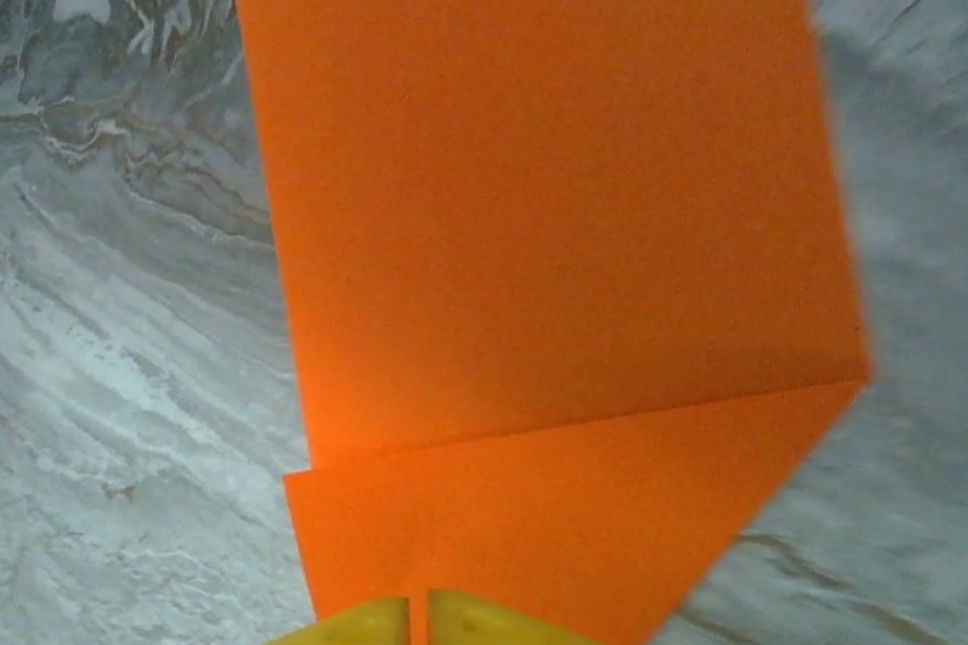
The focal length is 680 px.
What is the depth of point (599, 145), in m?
0.115
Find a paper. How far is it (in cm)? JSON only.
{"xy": [548, 244], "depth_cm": 11.9}
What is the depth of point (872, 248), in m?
0.099
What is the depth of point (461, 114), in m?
0.126
